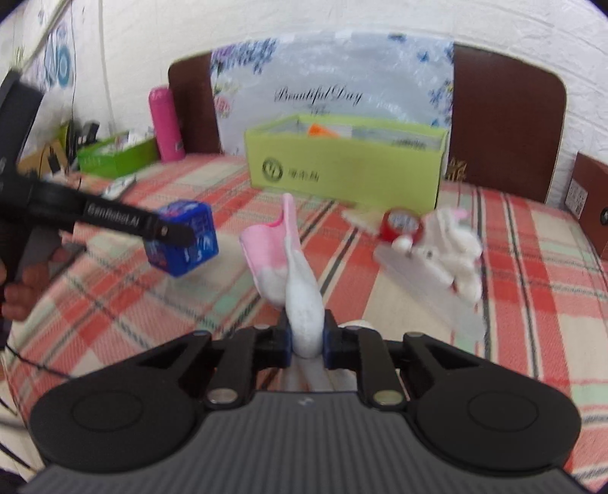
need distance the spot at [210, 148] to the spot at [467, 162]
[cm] Approximately 56.2 cm
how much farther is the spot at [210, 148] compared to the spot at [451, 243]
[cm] Approximately 38.2 cm
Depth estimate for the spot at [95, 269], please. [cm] Approximately 28.9 cm
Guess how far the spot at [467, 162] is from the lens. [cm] Approximately 41.0 cm
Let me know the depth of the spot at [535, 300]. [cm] Approximately 21.3 cm
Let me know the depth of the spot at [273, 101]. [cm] Approximately 50.0 cm
